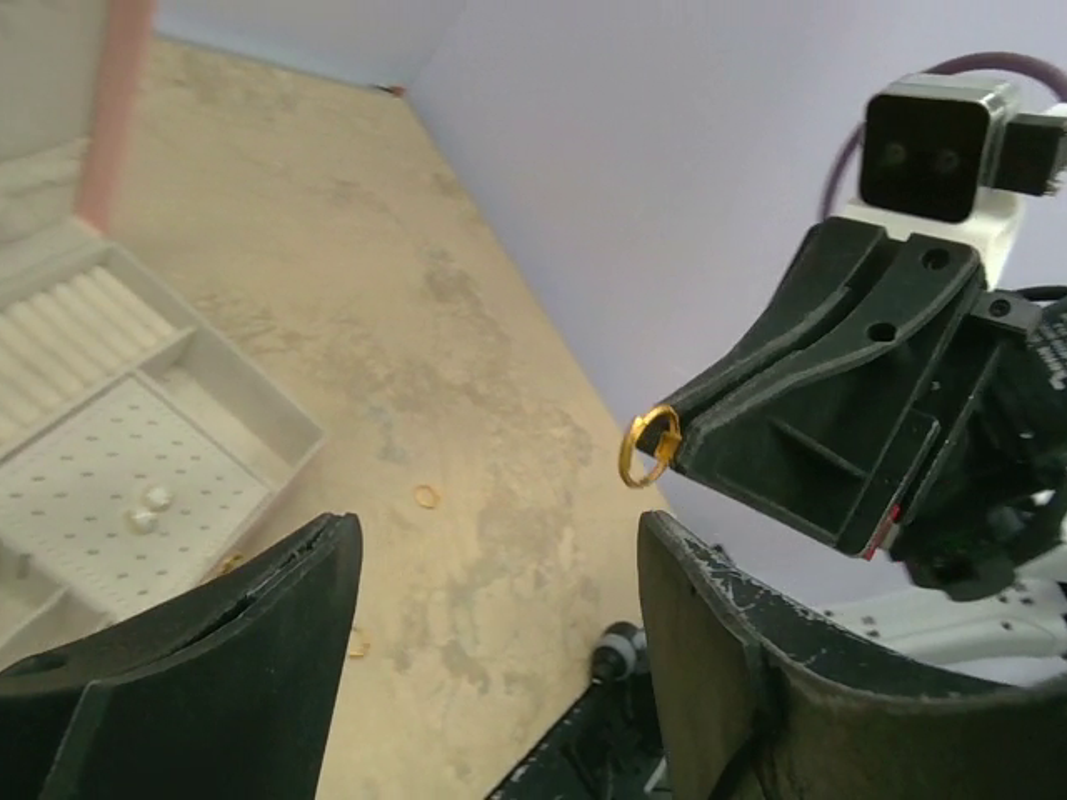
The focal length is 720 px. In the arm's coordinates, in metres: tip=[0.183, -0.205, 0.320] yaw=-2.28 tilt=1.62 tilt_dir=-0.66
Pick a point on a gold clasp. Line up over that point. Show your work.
Gold clasp: pixel (662, 412)
Spot straight below the gripper: below the image
Offset right in the image ≈ 0.033 m
Offset up in the image ≈ 0.039 m
Image right, in the arm's axes = (cos(yaw), sin(yaw)) = (cos(-2.28), sin(-2.28)) = (-0.651, -0.759)
Image up, in the arm's axes = (-sin(yaw), cos(yaw)) = (0.759, -0.651)
Move = offset right * image right + offset up * image up = 0.033 * (-0.651, -0.759) + 0.039 * (0.759, -0.651) = (0.008, -0.050) m
New position = tip + move = (0.183, -0.205) + (0.008, -0.050) = (0.191, -0.255) m
Distance to move = sqrt(0.008^2 + (-0.050)^2) = 0.051 m
Lined up before moving (within 0.02 m)? 0.051 >= 0.02, so no
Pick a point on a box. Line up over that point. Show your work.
Box: pixel (64, 442)
Spot straight below the gripper: below the image
Offset right in the image ≈ -0.081 m
Offset up in the image ≈ 0.142 m
Image right, in the arm's axes = (cos(yaw), sin(yaw)) = (cos(-2.28), sin(-2.28)) = (-0.651, -0.759)
Image up, in the arm's axes = (-sin(yaw), cos(yaw)) = (0.759, -0.651)
Move = offset right * image right + offset up * image up = -0.081 * (-0.651, -0.759) + 0.142 * (0.759, -0.651) = (0.161, -0.031) m
New position = tip + move = (0.183, -0.205) + (0.161, -0.031) = (0.344, -0.236) m
Distance to move = sqrt(0.161^2 + (-0.031)^2) = 0.164 m
Lined up before moving (within 0.02 m)? 0.164 >= 0.02, so no
